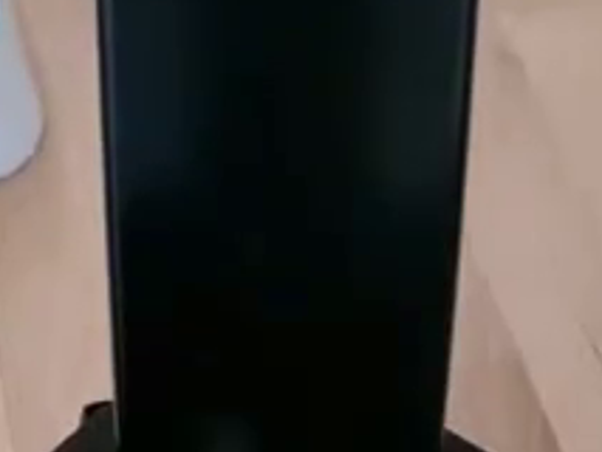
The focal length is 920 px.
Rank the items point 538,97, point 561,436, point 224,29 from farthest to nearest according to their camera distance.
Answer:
point 538,97, point 561,436, point 224,29

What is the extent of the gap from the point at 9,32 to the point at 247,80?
0.283 meters

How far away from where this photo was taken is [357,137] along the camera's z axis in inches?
2.99

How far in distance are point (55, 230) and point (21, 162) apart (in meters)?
0.034

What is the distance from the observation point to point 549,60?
38.5 cm

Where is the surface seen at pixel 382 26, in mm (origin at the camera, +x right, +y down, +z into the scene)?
(6, -15, 74)

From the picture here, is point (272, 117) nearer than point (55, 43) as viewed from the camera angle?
Yes

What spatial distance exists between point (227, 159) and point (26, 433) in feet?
0.917

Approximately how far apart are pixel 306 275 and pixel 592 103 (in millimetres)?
321

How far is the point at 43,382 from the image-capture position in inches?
13.11

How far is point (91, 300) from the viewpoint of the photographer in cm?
34.6

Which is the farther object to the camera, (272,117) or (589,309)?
(589,309)

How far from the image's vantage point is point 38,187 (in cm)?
36.9

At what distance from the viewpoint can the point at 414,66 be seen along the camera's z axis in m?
0.075

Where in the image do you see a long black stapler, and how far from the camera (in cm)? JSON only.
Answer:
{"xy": [289, 264], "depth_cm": 7.8}

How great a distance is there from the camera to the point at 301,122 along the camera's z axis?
0.075m

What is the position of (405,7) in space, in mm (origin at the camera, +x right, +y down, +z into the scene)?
(8, -17, 74)

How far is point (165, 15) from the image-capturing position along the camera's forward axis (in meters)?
0.072
